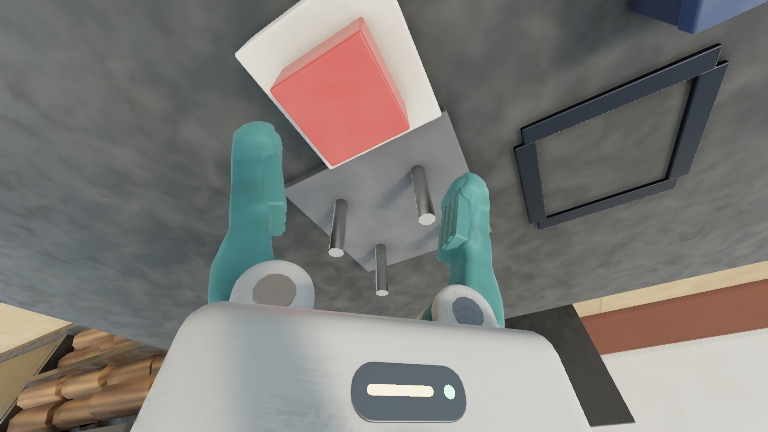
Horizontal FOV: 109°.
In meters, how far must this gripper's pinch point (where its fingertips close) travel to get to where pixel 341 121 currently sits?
0.08

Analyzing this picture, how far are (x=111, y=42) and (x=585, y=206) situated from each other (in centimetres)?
51.5

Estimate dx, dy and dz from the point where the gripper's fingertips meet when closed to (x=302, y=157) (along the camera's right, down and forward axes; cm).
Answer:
(-8.2, -4.3, 17.6)

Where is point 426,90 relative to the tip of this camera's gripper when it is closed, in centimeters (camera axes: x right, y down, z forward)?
(3.8, -7.3, 8.5)

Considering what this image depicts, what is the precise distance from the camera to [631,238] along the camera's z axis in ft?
1.39

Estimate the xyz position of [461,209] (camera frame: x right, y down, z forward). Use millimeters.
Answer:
(30, -3, 107)

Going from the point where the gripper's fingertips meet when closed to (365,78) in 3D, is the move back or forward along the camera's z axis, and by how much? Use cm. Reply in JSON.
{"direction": "forward", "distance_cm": 4.2}

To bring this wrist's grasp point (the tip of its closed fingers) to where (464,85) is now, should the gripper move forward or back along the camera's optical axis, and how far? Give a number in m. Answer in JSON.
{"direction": "forward", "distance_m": 0.127}

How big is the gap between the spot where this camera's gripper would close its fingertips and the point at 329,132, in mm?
82

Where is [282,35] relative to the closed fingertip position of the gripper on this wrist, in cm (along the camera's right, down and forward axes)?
(-5.9, -9.6, 5.6)

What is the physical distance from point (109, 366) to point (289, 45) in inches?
65.13

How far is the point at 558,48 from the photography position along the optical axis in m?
0.23

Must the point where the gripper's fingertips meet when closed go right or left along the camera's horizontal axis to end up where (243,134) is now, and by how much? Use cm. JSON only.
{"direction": "left", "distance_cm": 4.2}

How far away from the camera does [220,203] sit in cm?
34.2

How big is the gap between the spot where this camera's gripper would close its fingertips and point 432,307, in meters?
0.07

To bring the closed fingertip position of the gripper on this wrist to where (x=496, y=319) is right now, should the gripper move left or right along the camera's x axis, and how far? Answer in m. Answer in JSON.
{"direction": "right", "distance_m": 0.038}

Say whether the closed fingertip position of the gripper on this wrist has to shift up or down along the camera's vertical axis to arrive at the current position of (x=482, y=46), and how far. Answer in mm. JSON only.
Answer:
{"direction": "up", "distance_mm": 119}

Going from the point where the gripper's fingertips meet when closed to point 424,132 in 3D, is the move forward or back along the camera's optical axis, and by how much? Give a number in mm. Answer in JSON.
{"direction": "forward", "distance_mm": 146}

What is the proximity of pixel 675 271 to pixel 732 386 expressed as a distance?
2537mm

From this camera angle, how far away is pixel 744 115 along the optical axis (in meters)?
0.28
